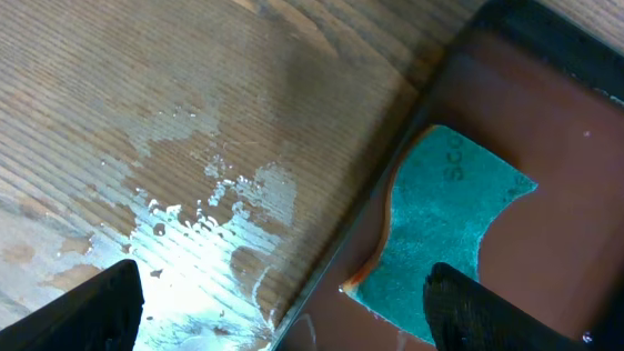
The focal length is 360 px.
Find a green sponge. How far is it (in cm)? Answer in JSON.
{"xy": [456, 186], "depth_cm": 20.6}
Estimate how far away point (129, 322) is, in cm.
9.0
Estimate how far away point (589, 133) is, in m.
0.238
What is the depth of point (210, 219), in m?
0.238
